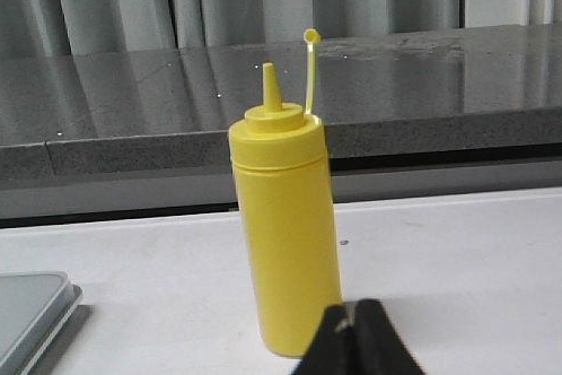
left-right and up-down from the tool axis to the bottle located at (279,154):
left: 4.8 centimeters, down: 2.4 centimeters
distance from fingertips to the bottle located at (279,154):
22.7 centimeters
